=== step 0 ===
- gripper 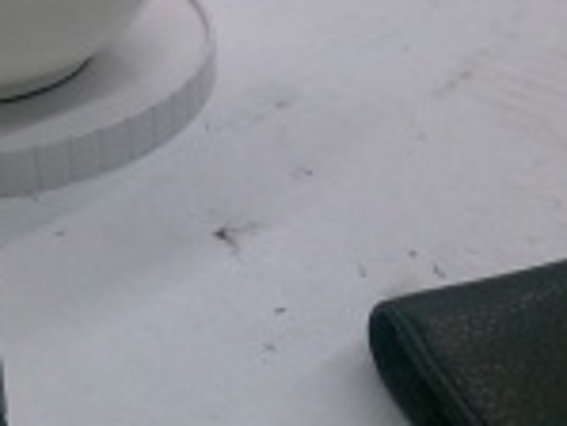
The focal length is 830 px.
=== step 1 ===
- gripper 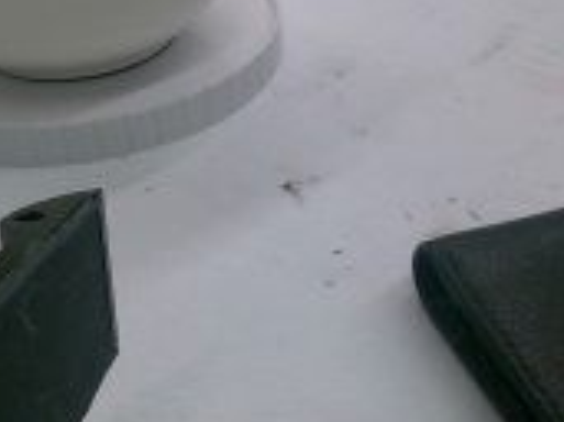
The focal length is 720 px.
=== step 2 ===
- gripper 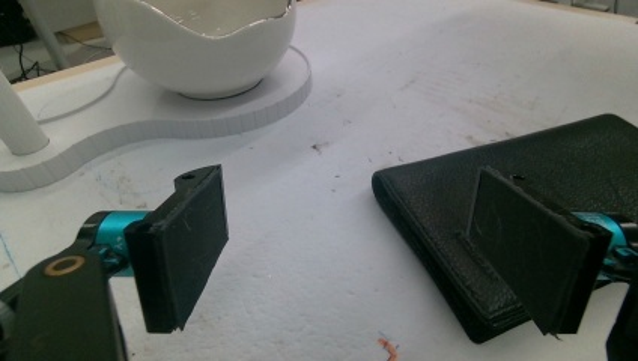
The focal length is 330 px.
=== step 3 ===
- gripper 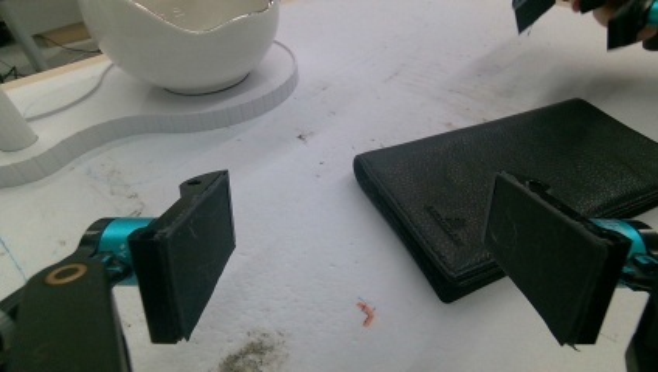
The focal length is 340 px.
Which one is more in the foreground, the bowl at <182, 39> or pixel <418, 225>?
Pixel <418, 225>

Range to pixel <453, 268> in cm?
14.4 cm

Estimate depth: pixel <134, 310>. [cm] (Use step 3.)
13.9 cm

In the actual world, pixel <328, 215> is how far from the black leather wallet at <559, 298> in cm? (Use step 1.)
7.5 cm

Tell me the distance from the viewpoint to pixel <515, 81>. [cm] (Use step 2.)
30.6 cm

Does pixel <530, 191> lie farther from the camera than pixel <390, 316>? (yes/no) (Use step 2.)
No

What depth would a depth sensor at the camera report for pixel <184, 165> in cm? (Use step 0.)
25.3 cm

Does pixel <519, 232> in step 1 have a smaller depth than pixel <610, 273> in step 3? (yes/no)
No

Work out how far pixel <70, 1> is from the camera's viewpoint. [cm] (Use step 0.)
22.1 cm

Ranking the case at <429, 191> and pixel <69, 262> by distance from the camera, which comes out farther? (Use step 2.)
The case at <429, 191>

